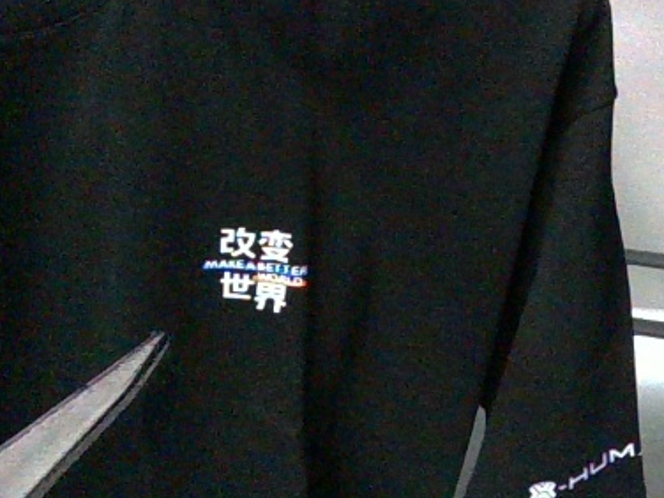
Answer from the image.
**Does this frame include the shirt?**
Yes

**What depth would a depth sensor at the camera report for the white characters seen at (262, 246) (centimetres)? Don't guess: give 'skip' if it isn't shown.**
30.3 cm

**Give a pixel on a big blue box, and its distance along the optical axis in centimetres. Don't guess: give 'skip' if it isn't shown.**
skip

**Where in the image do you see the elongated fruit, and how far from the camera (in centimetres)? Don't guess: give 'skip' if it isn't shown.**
skip

